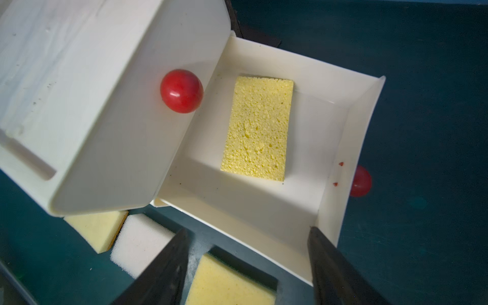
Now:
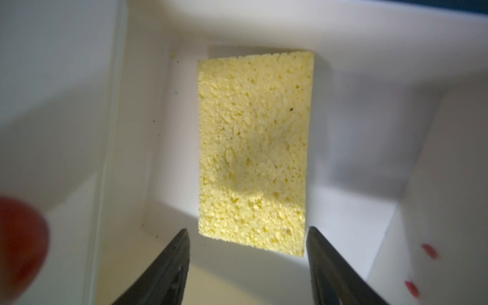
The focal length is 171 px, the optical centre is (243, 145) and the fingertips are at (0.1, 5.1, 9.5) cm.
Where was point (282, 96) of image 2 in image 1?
[277, 97]
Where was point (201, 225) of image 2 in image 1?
[223, 163]
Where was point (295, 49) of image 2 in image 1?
[285, 78]
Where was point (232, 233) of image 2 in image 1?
[242, 169]
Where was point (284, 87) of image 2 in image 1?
[279, 93]
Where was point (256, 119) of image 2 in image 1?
[263, 106]
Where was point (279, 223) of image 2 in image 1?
[271, 161]
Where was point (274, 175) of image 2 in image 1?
[270, 135]
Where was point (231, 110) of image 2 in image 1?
[251, 101]
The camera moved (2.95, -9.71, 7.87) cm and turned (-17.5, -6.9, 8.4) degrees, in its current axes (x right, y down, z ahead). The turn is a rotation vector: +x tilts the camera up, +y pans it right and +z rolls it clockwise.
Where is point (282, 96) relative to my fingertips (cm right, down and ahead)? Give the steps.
Match in image 1: (277, 97)
Lens distortion: small
Without the rotation = (277, 97) rotated by (17.5, 6.9, -8.4) degrees = (293, 23)
Disparity in y = 23 − 96 = -73 px
Pixels from centre = 23 − 145 = -122 px
Depth = (focal length × move down − pixels from centre × move ahead) / disparity = (171 × (-9.71) − (-122) × 7.87) / (-73) = (-1660.41 − (-960.14)) / (-73) = -700.27 / (-73) = 9.6 cm
Right of the camera ≈ 2.1 cm
Down from the camera ≈ -2.6 cm
Offset = (right, down, depth) − fingertips = (2.1, -2.6, 9.6) − (0.1, 5.1, 9.5) = (2.0, -7.7, 0.1) cm
If I closed now, would that point be between the fingertips? no
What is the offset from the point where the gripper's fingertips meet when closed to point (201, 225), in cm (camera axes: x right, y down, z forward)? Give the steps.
Match in image 1: (223, 163)
Lens distortion: small
Without the rotation = (223, 163) rotated by (17.5, 6.9, -8.4) degrees = (243, 112)
Disparity in y = 112 − 225 = -113 px
Pixels from centre = 112 − 145 = -33 px
Depth = (focal length × move down − pixels from centre × move ahead) / disparity = (171 × (-9.71) − (-33) × 7.87) / (-113) = (-1660.41 − (-259.71)) / (-113) = -1400.7 / (-113) = 12.4 cm
Right of the camera ≈ -3.1 cm
Down from the camera ≈ 5.4 cm
Offset = (right, down, depth) − fingertips = (-3.1, 5.4, 12.4) − (0.1, 5.1, 9.5) = (-3.2, 0.3, 2.9) cm
If I closed now, would that point be between the fingertips? no
